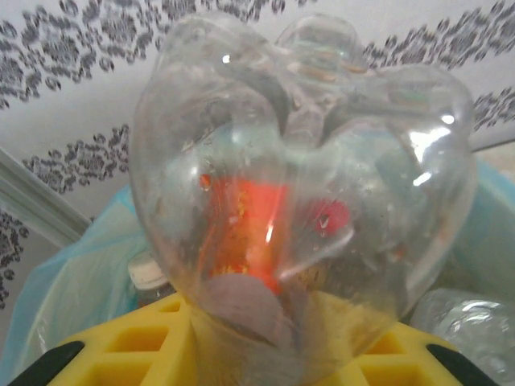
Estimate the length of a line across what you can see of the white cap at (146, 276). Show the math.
Physical span ≈ 2.5 cm
Endpoints: (135, 257), (154, 288)
Span in the image = √((154 - 135)² + (288 - 257)²) = 36 px
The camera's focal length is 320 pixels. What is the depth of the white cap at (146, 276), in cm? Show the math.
Distance from the camera = focal length · physical span / span in the image = 320 · 2.5 / 36 = 22.2 cm
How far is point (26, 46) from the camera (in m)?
0.29
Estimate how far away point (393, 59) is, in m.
0.37
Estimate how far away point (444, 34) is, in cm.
36.0
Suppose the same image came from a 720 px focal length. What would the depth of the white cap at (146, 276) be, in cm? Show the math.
Distance from the camera = focal length · physical span / span in the image = 720 · 2.5 / 36 = 50.0 cm
